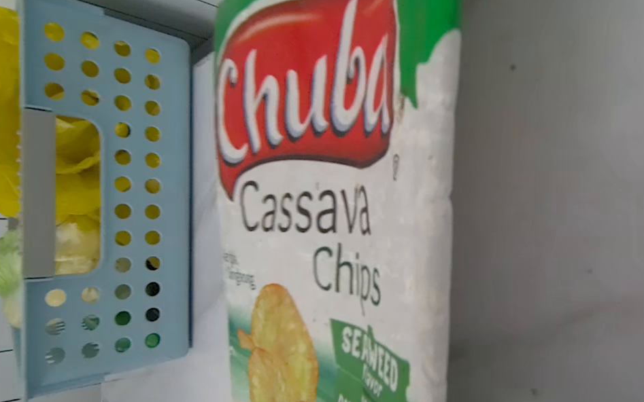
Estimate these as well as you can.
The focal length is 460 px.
The z-distance from the camera to the point at (228, 121) is 0.16m.
The distance of the point at (39, 23) from the point at (596, 365) is about 0.30m.
The depth of the point at (380, 150) is 0.09m.
From the viewpoint of this photo, the point at (617, 85) is 0.08m away.
Of the point at (596, 365) and the point at (208, 113), the more remote from the camera is the point at (208, 113).
The depth at the point at (49, 321) is 0.28m.
